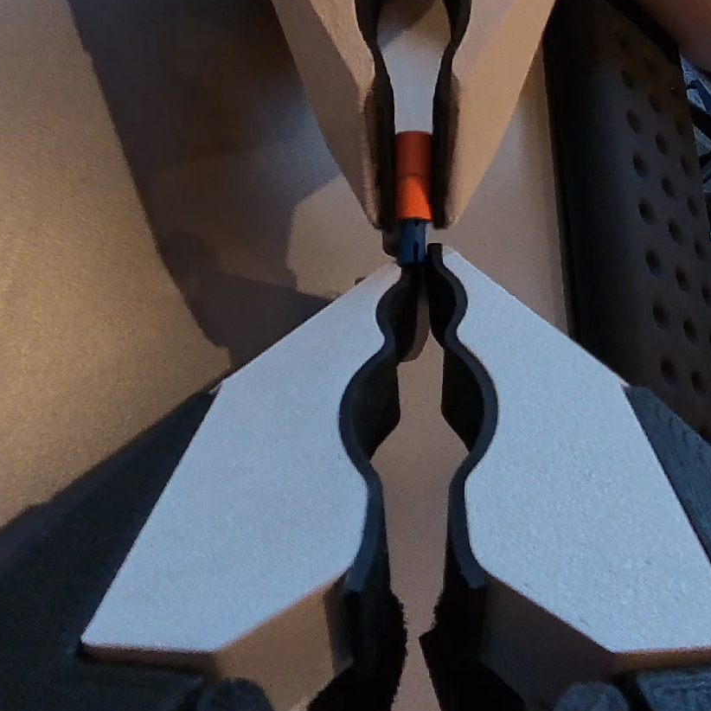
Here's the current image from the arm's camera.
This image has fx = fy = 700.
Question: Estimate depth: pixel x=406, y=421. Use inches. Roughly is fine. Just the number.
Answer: 7

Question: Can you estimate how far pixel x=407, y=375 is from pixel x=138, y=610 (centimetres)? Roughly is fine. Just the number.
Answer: 13

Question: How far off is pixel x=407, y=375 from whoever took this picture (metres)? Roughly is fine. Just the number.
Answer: 0.19

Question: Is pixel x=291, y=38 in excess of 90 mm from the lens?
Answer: yes

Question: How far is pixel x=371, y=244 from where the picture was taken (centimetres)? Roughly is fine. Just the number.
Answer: 19

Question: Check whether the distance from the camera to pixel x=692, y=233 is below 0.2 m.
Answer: no

